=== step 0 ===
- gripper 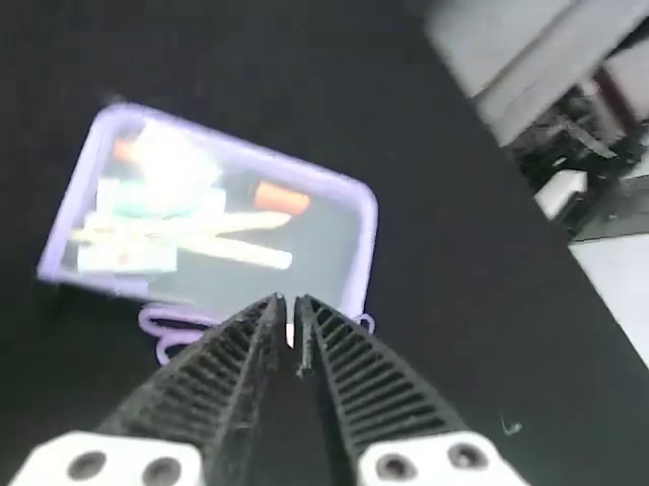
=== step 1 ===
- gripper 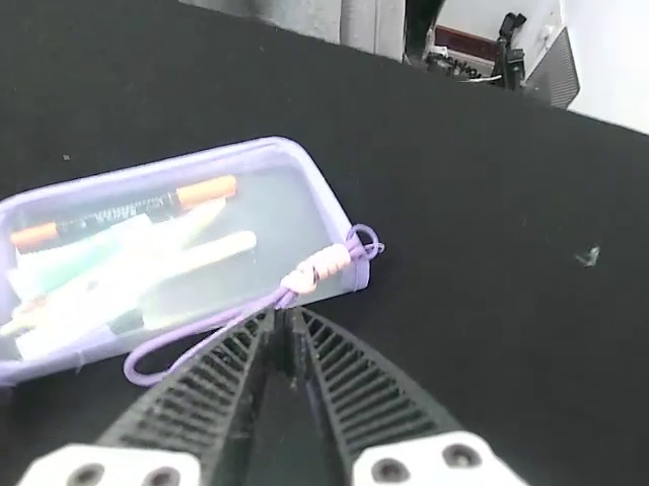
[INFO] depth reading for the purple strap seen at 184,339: 26.5 centimeters.
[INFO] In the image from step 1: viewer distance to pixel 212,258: 29.4 centimeters.
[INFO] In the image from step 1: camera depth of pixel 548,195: 34.3 centimeters.
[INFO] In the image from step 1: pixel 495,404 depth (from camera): 26.1 centimeters.
